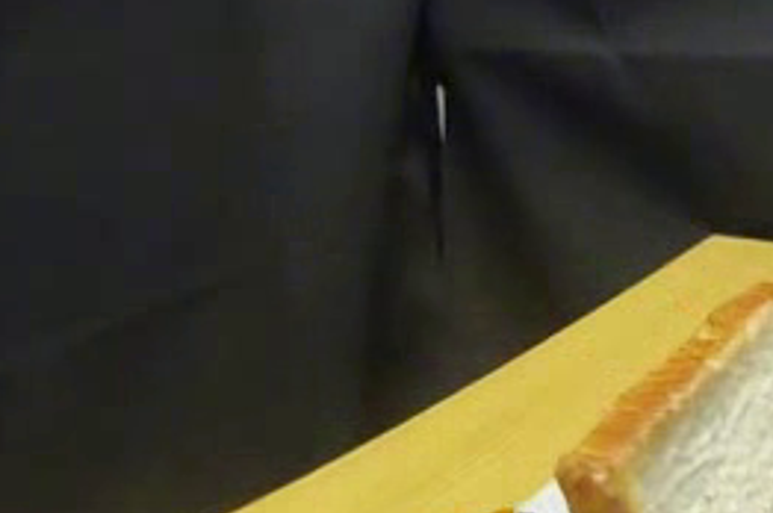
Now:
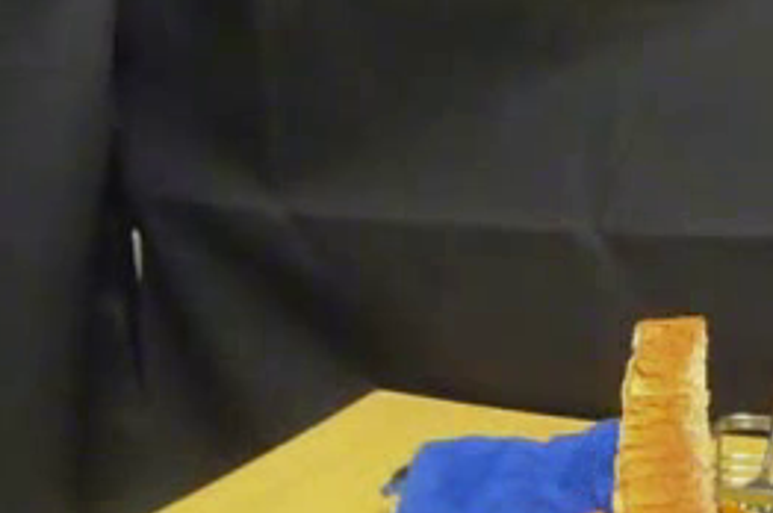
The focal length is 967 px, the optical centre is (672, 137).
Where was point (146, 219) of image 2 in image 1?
[455, 73]
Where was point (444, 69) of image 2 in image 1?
out of view
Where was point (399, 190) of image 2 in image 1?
[746, 31]
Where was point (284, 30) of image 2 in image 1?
out of view
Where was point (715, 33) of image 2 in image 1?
out of view
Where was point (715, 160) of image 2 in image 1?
out of view
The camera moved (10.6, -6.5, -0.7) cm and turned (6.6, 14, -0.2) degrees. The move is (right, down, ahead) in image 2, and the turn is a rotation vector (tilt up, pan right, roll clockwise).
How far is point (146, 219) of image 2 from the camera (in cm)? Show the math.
Match in image 1: (455, 73)
Lens distortion: too large to triangulate
Depth ≈ 96.1 cm
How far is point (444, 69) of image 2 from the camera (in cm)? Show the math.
Match in image 1: out of view, so can't triangulate
Depth ≈ 83.7 cm
